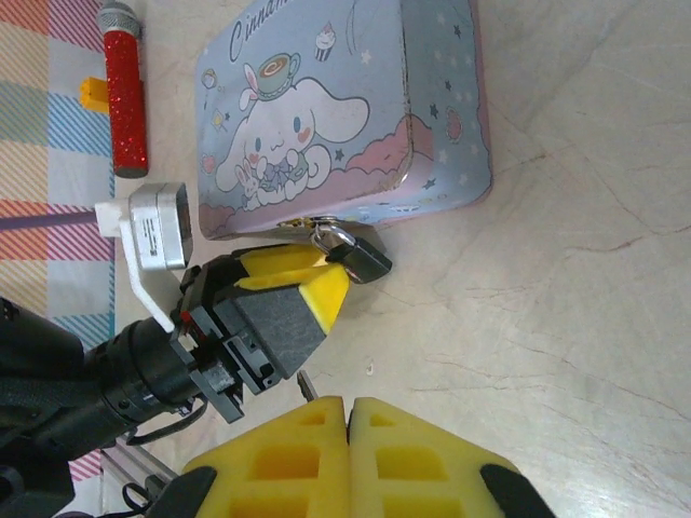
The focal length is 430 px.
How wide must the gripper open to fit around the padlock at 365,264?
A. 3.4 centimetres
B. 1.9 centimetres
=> B. 1.9 centimetres
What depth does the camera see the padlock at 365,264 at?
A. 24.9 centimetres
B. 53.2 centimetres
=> A. 24.9 centimetres
